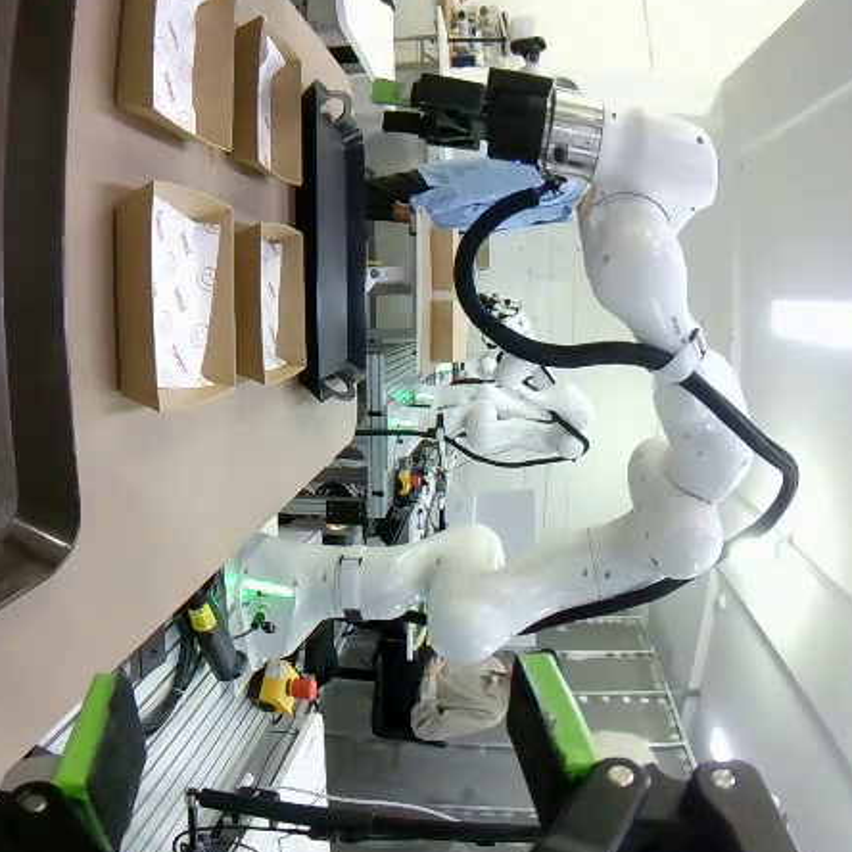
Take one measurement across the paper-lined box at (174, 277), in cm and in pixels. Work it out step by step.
Actual span ≈ 15.8 cm
Edges: (173, 184), (177, 409)
Span in the image = √((177 − 173)² + (409 − 184)²) = 225 px
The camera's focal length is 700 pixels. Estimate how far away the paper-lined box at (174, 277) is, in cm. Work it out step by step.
Depth = focal length × actual span ÷ span in the image = 700 × 15.8 ÷ 225 = 49.2 cm
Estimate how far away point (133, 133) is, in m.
0.423
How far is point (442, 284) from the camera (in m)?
2.595
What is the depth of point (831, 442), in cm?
265.1
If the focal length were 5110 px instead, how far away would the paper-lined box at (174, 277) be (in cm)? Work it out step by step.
Depth = focal length × actual span ÷ span in the image = 5110 × 15.8 ÷ 225 = 358.8 cm
